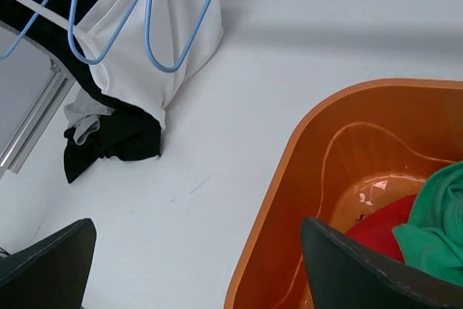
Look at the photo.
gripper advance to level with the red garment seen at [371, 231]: 0.107 m
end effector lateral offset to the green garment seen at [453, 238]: right by 0.181 m
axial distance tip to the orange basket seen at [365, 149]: 0.184 m
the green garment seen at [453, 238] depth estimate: 0.264 m
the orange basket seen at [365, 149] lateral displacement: right by 0.167 m
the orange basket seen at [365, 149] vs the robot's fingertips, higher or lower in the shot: higher
